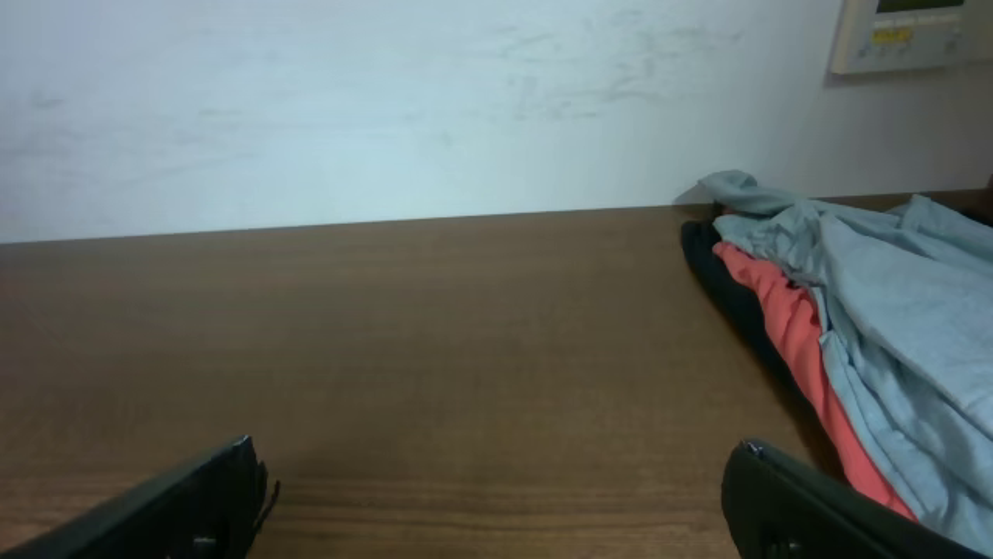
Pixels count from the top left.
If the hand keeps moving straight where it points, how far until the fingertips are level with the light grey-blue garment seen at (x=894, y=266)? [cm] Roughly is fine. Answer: 25 cm
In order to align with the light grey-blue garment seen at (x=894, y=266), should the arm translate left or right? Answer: right
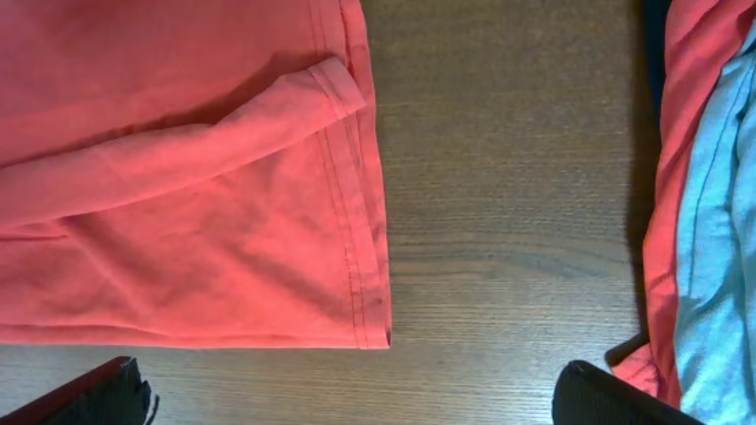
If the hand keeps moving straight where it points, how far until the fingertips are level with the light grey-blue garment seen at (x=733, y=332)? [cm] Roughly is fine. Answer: 11 cm
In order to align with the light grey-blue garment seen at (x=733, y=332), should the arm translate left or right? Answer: right
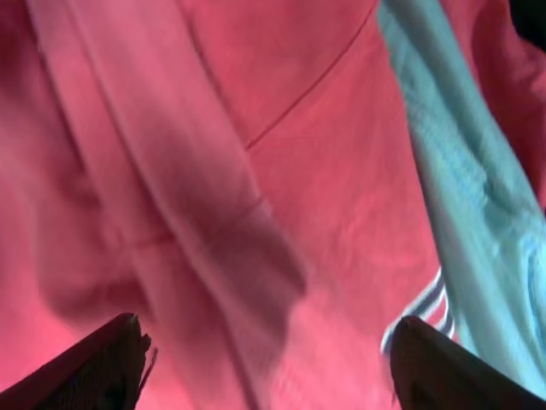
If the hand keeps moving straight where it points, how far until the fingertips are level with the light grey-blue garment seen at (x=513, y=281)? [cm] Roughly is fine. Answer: 5 cm
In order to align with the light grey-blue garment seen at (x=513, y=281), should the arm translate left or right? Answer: right
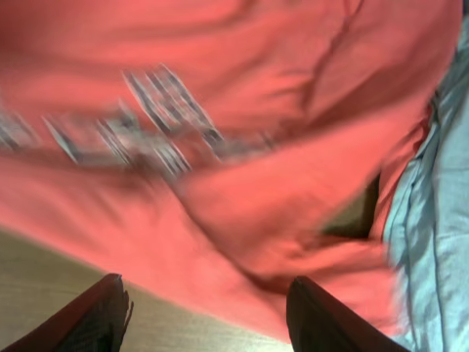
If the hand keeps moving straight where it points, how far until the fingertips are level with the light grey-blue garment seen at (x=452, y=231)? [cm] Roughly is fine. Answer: 20 cm
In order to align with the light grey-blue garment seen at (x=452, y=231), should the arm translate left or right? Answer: right
